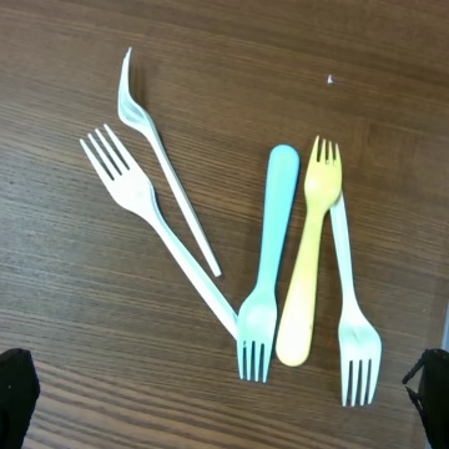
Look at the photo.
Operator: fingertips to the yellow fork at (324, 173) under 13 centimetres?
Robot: No
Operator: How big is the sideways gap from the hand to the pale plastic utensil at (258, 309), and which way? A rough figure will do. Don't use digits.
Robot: Right two centimetres
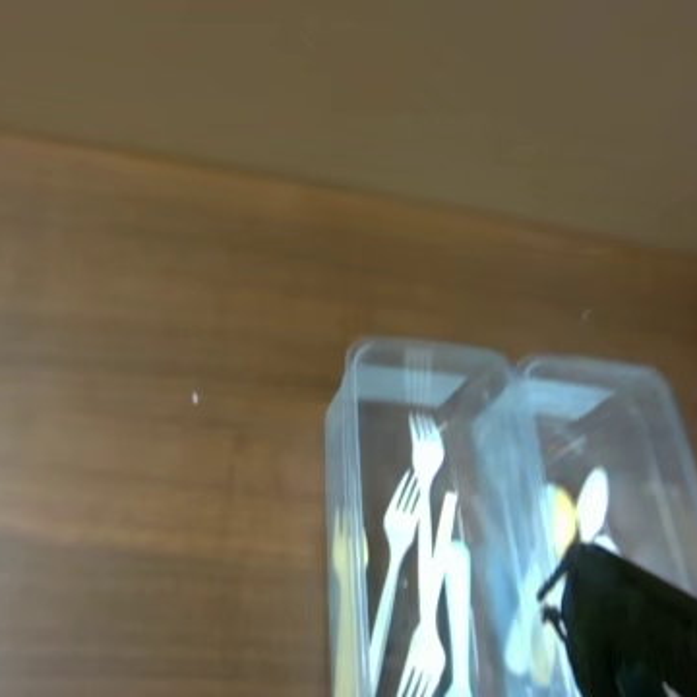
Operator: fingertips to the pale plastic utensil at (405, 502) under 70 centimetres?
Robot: Yes
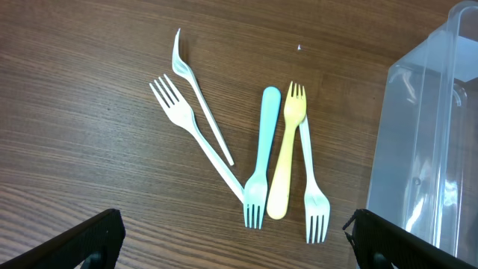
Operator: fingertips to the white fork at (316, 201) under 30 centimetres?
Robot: Yes
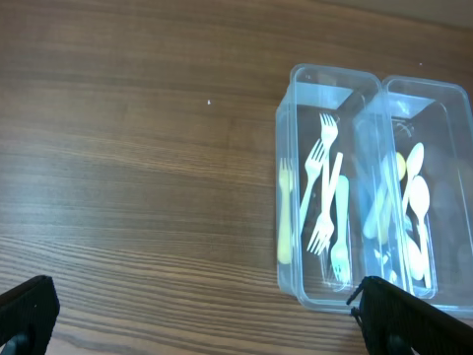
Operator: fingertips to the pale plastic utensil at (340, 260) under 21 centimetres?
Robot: No
